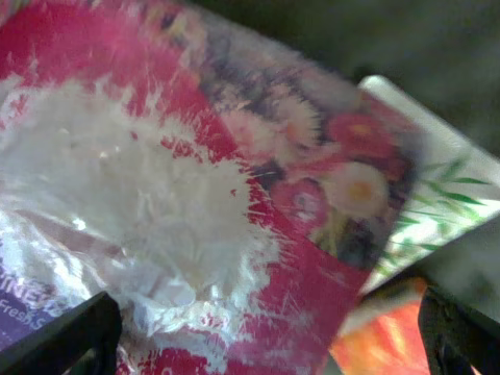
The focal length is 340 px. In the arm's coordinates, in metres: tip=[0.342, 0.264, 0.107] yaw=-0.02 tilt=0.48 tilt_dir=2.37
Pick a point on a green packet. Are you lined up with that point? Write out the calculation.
Green packet: at (469, 188)
Where the gripper would land: (327, 233)
Gap right in the image ≈ 0.062 m
Gap up in the image ≈ 0.027 m
Image right, in the arm's axes = (cos(yaw), sin(yaw)) = (cos(-0.02), sin(-0.02)) = (1.000, -0.020)
Image up, in the arm's axes = (-sin(yaw), cos(yaw)) = (0.020, 1.000)
Move = gap right · image right + gap up · image up = 0.062 · (1.000, -0.020) + 0.027 · (0.020, 1.000) = (0.063, 0.026) m
Goal = tip + move = (0.342, 0.264) + (0.063, 0.026) = (0.405, 0.290) m
Distance to move = √(0.063² + 0.026²) = 0.068 m
Lined up (within 0.02 m)? 0.068 ≥ 0.02, so no
